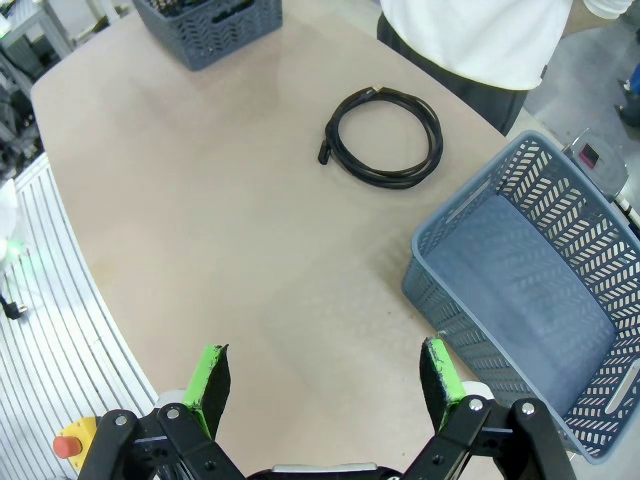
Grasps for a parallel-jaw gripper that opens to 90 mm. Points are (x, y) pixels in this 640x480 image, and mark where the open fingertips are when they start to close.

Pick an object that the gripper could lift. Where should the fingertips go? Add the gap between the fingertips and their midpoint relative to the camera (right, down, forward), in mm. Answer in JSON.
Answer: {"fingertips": [[421, 143], [446, 149]], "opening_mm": 37, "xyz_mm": [159, -141, 477]}

